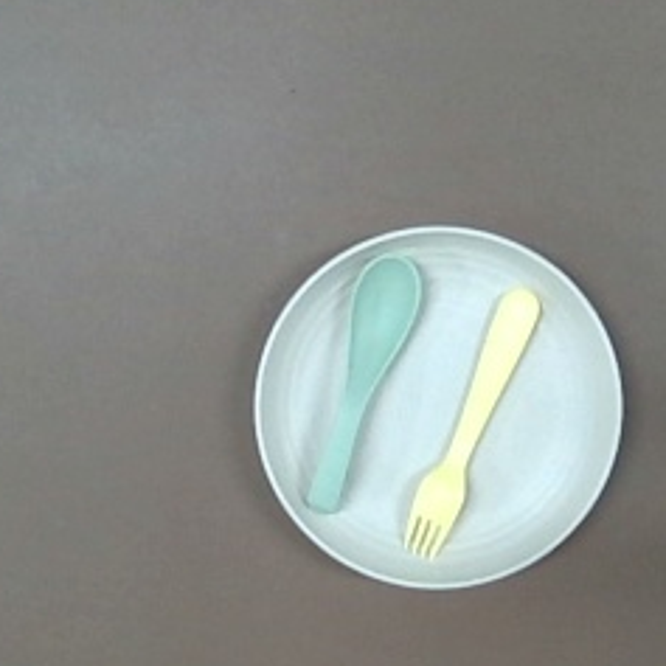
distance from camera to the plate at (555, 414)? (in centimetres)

approx. 61.0 cm

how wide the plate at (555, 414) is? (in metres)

approx. 0.202 m

